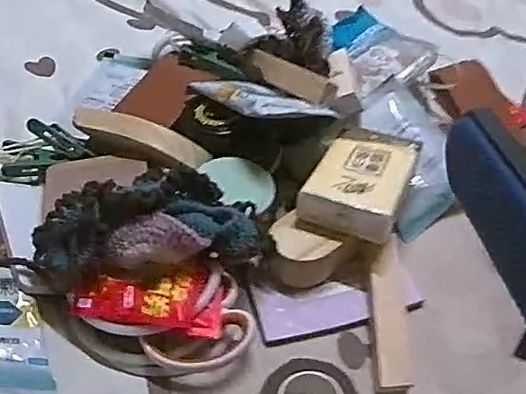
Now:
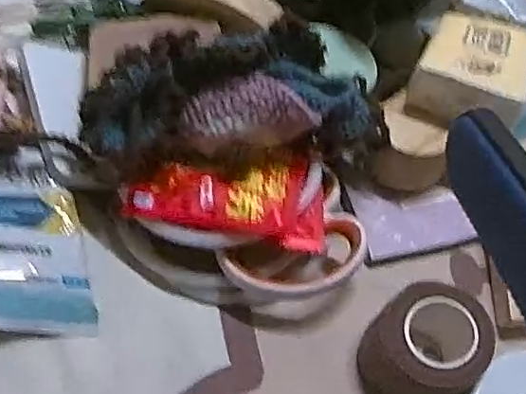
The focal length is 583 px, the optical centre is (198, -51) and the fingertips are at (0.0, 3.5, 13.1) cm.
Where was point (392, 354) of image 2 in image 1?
out of view
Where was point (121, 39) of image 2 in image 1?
[66, 181]
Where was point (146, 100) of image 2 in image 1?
[80, 233]
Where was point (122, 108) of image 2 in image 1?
[63, 238]
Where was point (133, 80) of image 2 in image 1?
[69, 218]
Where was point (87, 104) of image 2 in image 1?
[37, 236]
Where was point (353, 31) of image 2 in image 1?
[256, 159]
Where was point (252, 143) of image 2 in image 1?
[158, 261]
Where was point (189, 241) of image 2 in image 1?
[118, 332]
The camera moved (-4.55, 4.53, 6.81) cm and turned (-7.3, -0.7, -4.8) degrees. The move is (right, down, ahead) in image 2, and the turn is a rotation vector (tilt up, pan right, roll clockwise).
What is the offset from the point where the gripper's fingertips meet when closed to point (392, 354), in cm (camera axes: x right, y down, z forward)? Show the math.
Same point in image 1: out of view, so can't triangulate
Estimated depth ≈ 14.7 cm
Right of the camera ≈ 6.2 cm
Down from the camera ≈ 13.1 cm
From the fingertips = (right, down, depth) - fingertips = (6.2, 13.1, 14.7) - (0.0, 3.5, 13.1) = (6.2, 9.6, 1.6) cm
If I closed now, would that point be between the fingertips? no
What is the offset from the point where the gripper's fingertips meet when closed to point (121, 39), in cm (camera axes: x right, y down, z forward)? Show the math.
Same point in image 1: (66, 181)
Lens distortion: too large to triangulate
Estimated depth ≈ 27.1 cm
Right of the camera = (x - centre x) * depth / focal length = (121 - 198) * 27.1 / 583 = -3.6 cm
Down from the camera = (y - centre y) * depth / focal length = (39 - (-51)) * 27.1 / 583 = 4.2 cm
From the fingertips = (right, down, depth) - fingertips = (-3.6, 4.2, 27.1) - (0.0, 3.5, 13.1) = (-3.6, 0.7, 14.0) cm
If I closed now, would that point be between the fingertips? no
